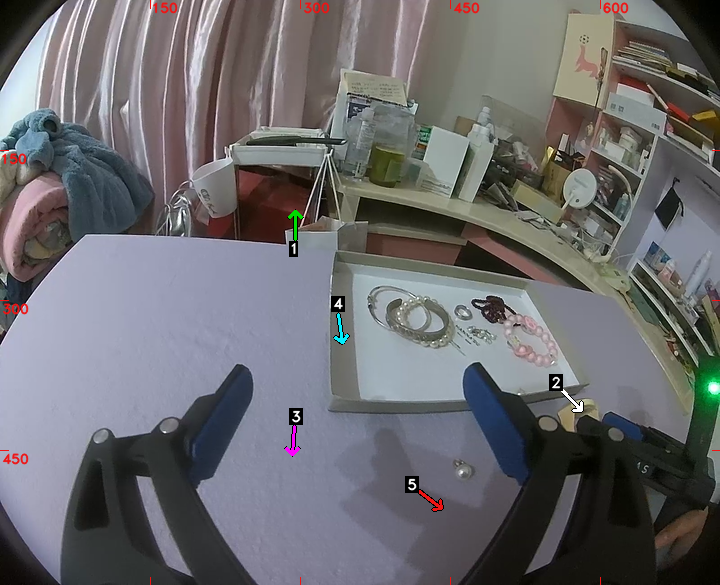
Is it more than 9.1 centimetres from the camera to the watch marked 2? yes
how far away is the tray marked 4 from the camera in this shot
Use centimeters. 25.3 centimetres
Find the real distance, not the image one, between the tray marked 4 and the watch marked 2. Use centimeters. 26.4 centimetres
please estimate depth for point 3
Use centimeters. 16.8 centimetres
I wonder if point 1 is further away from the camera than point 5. yes
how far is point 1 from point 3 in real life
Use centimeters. 54.8 centimetres
